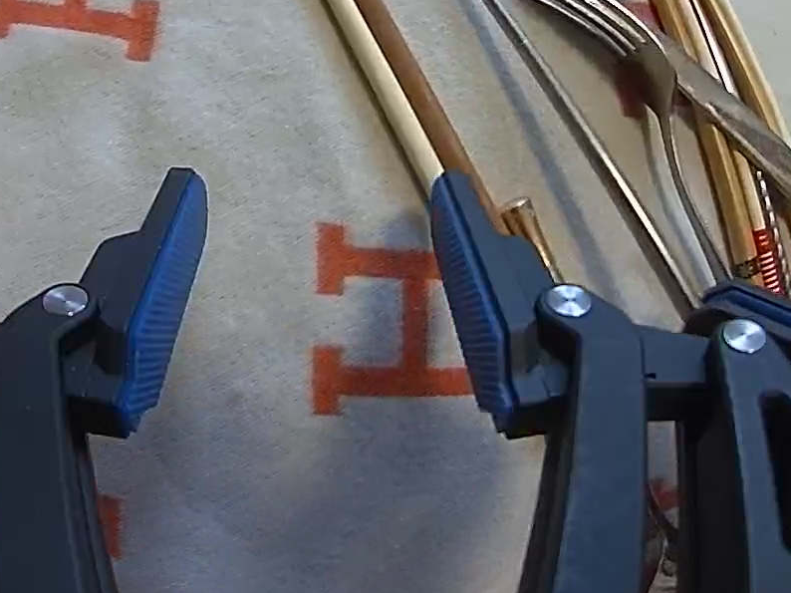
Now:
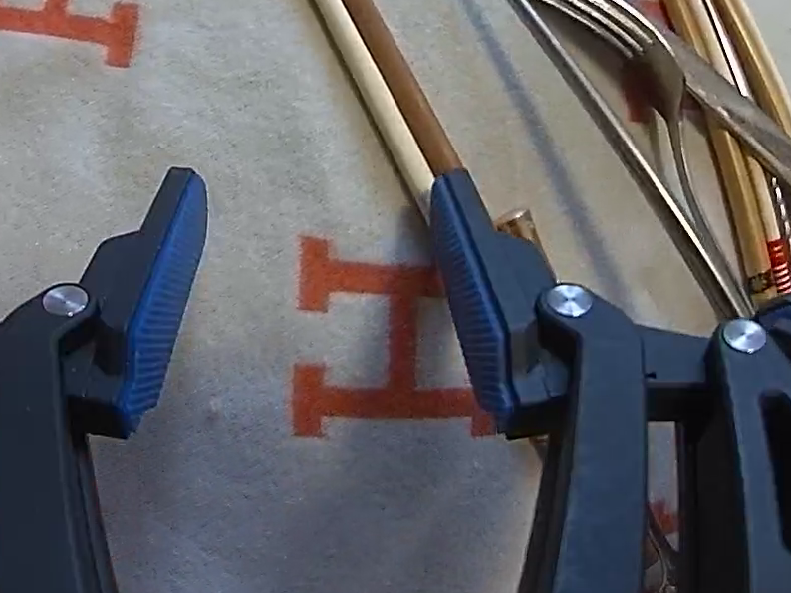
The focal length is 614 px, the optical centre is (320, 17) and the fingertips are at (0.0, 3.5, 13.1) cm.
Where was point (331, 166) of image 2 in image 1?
[345, 157]
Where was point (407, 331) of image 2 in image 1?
[419, 313]
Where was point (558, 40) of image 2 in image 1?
[555, 39]
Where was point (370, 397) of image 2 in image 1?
[384, 376]
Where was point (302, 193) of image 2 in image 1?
[318, 182]
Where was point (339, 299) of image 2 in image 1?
[354, 283]
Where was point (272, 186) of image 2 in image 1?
[290, 175]
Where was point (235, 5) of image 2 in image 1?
[251, 2]
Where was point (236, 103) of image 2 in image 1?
[255, 95]
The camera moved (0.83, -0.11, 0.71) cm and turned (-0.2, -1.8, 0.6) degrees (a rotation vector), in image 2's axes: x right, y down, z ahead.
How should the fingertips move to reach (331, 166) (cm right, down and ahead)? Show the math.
Same point in image 1: (345, 157)
Lens distortion: small
With the camera's turn undone = (345, 157) rotated by (0.2, 1.8, -0.6) degrees = (366, 155)
Parallax in x = 366 - 331 = 35 px
Pixels from centre = 366 - 320 = 46 px
Depth = (focal length * move right - pixels from centre * move ahead) / parallax = (614 * 0.83 - 46 * 0.71) / 35 = (509.62 - 32.66) / 35 = 476.96 / 35 = 13.6 cm
Right of the camera = (x - centre x) * depth / focal length = (331 - 320) * 13.6 / 614 = 0.2 cm
Down from the camera = (y - centre y) * depth / focal length = (166 - 17) * 13.6 / 614 = 3.3 cm
Offset = (right, down, depth) - fingertips = (0.2, 3.3, 13.6) - (0.0, 3.5, 13.1) = (0.2, -0.2, 0.5) cm
Is that point where the fingertips would close? maybe
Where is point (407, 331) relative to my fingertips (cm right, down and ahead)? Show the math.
Same point in image 1: (419, 313)
Lens distortion: significant, but it mostly cancels in the depth
With the camera's turn undone = (419, 313) rotated by (0.2, 1.8, -0.6) degrees = (442, 311)
Parallax in x = 442 - 407 = 35 px
Pixels from centre = 442 - 320 = 122 px
Depth = (focal length * move right - pixels from centre * move ahead) / parallax = (614 * 0.83 - 122 * 0.71) / 35 = (509.62 - 86.62) / 35 = 423 / 35 = 12.1 cm
Right of the camera ~ 1.9 cm
Down from the camera ~ 6.9 cm
Offset = (right, down, depth) - fingertips = (1.9, 6.9, 12.1) - (0.0, 3.5, 13.1) = (1.9, 3.4, -1.0) cm
Is that point where the fingertips would close? no
